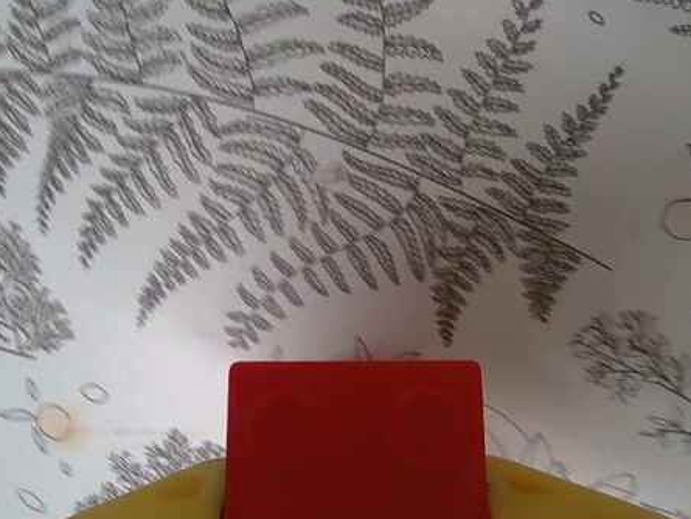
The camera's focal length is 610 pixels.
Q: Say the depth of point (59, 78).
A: 5.1 inches
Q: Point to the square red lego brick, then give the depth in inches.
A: (354, 460), 3.0 inches
